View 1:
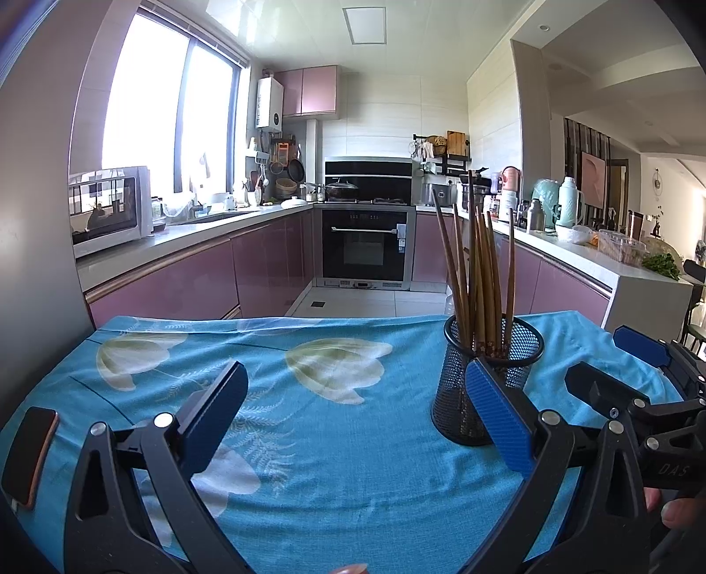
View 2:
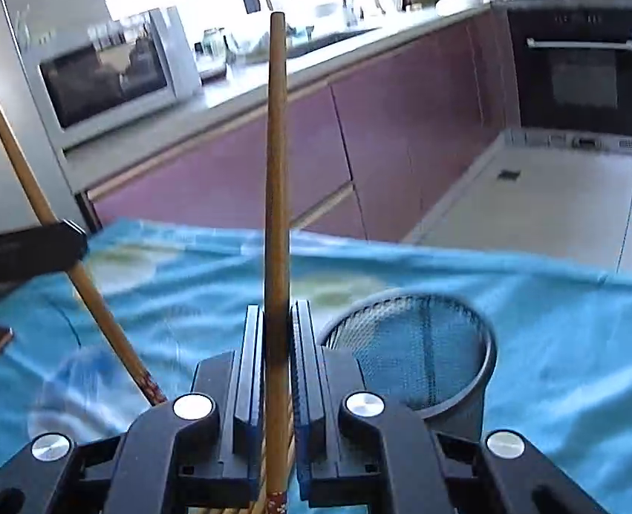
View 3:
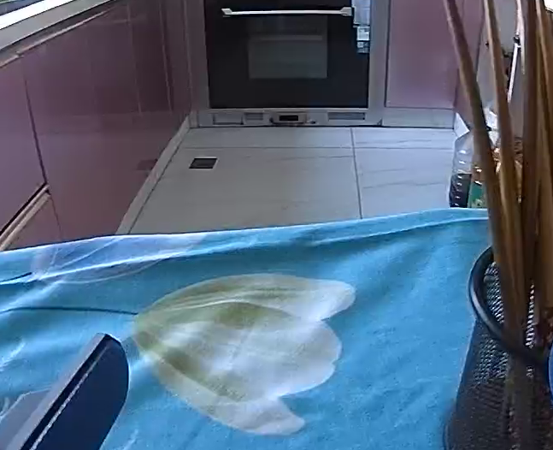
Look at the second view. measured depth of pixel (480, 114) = 2.03 m
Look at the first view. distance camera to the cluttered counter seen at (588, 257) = 0.60 m
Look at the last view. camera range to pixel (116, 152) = 1.59 m
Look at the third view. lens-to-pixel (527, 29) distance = 0.21 m
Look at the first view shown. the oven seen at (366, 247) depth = 2.41 m
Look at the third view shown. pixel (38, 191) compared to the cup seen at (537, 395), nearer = the cup seen at (537, 395)
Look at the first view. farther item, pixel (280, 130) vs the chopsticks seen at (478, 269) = pixel (280, 130)
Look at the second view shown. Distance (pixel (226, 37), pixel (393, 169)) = 0.78 m
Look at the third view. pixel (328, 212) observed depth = 1.80 m
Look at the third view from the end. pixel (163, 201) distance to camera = 1.18 m
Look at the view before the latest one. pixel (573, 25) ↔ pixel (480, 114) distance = 0.66 m
